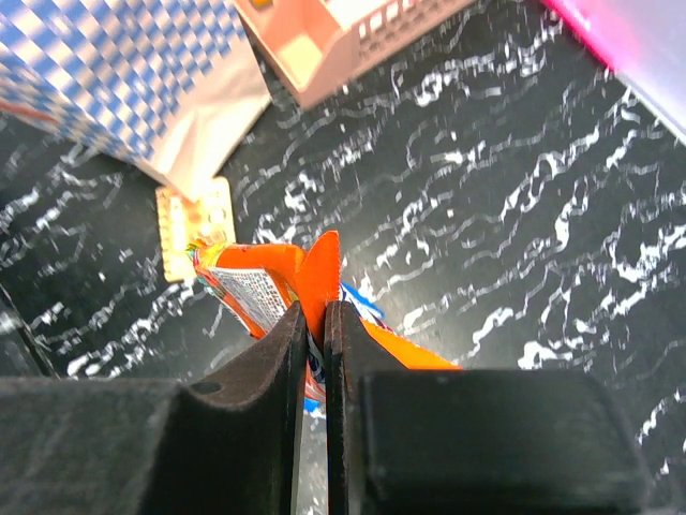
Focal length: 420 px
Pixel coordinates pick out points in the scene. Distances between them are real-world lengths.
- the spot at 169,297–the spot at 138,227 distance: 0.088 m
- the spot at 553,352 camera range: 0.435 m
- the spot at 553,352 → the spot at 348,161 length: 0.299 m
